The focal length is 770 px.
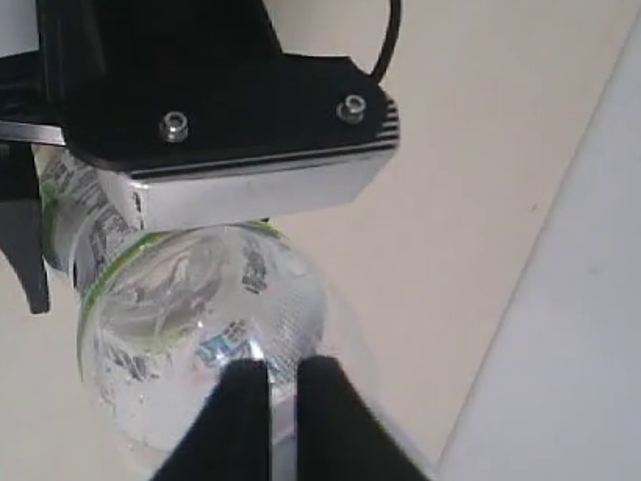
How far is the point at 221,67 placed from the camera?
0.181m

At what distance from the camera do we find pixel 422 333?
450mm

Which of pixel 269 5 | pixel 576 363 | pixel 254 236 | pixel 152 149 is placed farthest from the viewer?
pixel 576 363

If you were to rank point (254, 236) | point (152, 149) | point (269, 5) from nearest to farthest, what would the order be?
point (152, 149) < point (254, 236) < point (269, 5)

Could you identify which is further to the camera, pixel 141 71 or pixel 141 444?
pixel 141 444

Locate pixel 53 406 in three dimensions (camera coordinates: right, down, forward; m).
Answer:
(-0.117, 0.073, 0.336)

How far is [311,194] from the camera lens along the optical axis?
0.629ft

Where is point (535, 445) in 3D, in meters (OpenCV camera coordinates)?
(0.118, 0.113, 0.441)

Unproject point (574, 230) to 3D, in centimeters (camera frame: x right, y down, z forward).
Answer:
(15.1, -0.6, 47.1)

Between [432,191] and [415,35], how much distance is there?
8.6 centimetres

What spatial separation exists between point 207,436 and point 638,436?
1.166 ft

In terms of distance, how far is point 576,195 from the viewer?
47.9 cm

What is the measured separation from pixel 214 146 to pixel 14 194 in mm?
90

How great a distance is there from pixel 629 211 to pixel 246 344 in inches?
12.87

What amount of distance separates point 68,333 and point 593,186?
31.5 cm

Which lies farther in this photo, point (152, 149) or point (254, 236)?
point (254, 236)

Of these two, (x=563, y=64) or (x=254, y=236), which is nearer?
(x=254, y=236)

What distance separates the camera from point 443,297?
453 millimetres

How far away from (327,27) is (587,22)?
0.615 ft

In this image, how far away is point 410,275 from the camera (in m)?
0.436

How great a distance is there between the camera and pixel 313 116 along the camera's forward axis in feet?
0.596

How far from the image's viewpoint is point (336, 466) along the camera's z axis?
0.090m

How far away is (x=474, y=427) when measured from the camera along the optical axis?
0.477 metres
